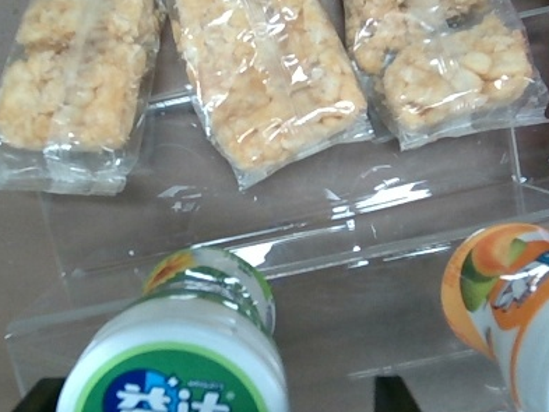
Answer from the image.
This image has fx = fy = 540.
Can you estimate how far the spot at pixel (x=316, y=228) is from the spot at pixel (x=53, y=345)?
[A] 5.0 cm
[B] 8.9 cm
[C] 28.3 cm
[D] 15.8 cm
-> [D] 15.8 cm
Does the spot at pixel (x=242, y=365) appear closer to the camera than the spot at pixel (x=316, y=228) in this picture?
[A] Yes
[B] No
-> [A] Yes
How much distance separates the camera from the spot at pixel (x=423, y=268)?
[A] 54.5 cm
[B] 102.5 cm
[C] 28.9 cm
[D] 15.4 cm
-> [C] 28.9 cm
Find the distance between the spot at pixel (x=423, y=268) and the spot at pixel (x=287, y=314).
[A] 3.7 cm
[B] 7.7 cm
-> [B] 7.7 cm
